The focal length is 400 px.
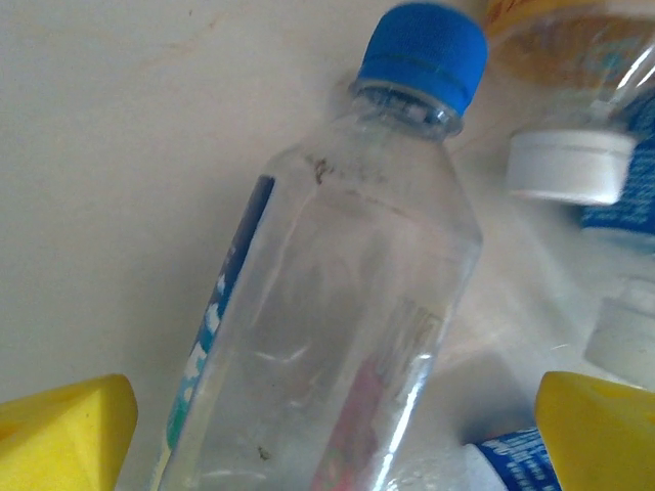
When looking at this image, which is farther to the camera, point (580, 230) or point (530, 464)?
point (580, 230)

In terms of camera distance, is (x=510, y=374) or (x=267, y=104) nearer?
(x=267, y=104)

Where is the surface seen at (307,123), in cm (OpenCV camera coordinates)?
(-0.7, -3.9, 12.9)

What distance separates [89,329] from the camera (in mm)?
123

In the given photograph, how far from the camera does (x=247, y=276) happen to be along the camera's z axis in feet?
0.263

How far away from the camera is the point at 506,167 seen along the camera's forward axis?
0.143 meters

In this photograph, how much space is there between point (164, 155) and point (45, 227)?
41 mm

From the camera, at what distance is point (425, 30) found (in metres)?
0.092

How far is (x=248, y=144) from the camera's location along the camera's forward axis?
12.6 cm

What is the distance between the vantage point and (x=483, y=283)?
0.479 ft

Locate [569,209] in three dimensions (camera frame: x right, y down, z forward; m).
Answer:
(0.091, -0.013, 0.150)

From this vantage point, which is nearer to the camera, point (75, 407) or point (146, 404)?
point (75, 407)

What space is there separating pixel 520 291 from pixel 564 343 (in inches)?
1.16

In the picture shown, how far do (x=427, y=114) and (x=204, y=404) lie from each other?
8.2cm

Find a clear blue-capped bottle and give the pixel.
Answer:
(338, 276)

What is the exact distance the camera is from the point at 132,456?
5.10 inches

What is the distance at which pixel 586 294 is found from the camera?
155 millimetres

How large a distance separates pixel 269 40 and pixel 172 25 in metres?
0.029
